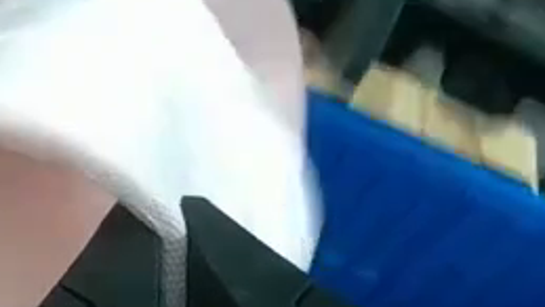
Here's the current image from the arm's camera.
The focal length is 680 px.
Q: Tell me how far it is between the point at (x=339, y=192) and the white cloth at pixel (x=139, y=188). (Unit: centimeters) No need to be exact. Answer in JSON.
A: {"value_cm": 49}
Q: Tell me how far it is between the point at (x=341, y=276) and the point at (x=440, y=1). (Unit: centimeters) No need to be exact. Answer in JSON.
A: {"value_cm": 45}
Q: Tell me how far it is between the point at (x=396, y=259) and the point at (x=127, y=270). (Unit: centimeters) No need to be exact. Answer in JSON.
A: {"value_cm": 55}
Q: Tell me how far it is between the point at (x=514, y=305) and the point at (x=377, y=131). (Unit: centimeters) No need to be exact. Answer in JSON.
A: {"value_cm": 19}
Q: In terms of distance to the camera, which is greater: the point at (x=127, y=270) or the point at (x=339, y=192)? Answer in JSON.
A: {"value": "point at (x=339, y=192)"}
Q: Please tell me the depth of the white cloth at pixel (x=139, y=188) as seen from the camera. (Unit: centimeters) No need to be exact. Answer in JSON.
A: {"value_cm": 9}
